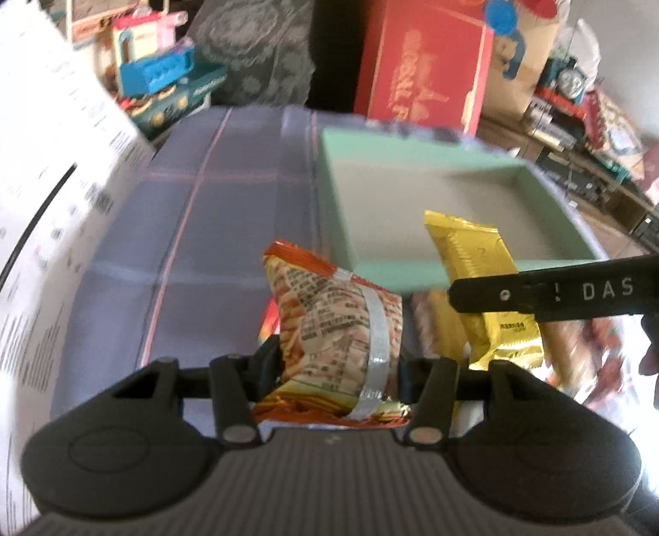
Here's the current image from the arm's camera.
Prompt: How far is the surface at 176,208 to the surface at 411,339?
A: 21 cm
B: 30 cm
C: 44 cm
D: 65 cm
Response: B

Prompt: How far does the camera sit from the surface at 120,172?
A: 44 cm
B: 21 cm
Response: A

Prompt: distance the surface at 120,172 and the surface at 368,100
A: 38 cm
B: 96 cm
C: 60 cm
D: 23 cm
Response: C

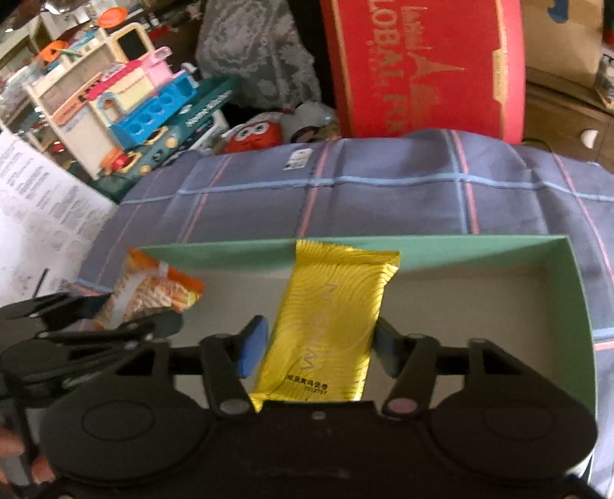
Prompt: How far is the surface at 299,47 to the surface at 228,199?
A: 59 cm
B: 39 cm
Response: A

Prompt: How far does the camera sit from the surface at 287,255?
A: 22 cm
B: 10 cm
Response: A

Prompt: distance the surface at 287,255 and the surface at 355,281
A: 3 cm
B: 9 cm
C: 6 cm
D: 4 cm
Response: B

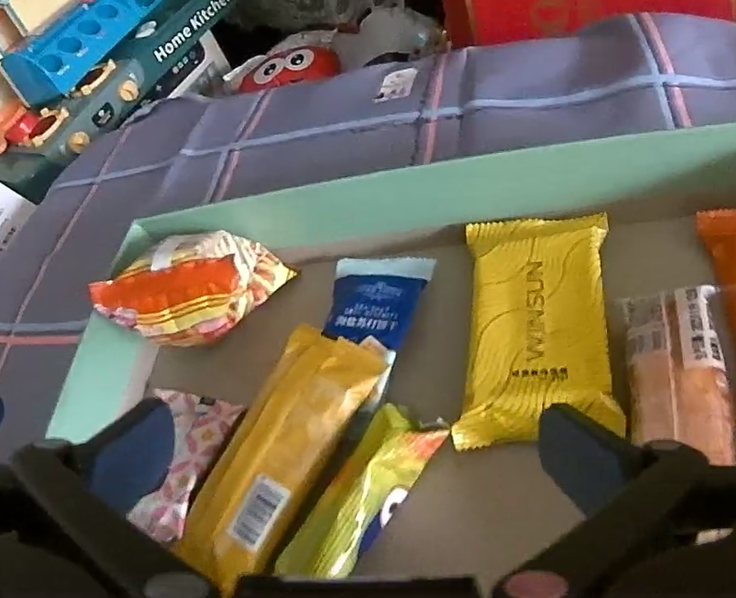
Prompt: How far is the surface at 712,486 to the surface at 193,227?
A: 59 cm
B: 31 cm
Response: B

Prompt: How far does the camera sit from the surface at 451,297?
A: 21 cm
B: 30 cm
Response: B

Prompt: distance the surface at 285,521 and the surface at 406,303
A: 12 cm
B: 8 cm
Response: A

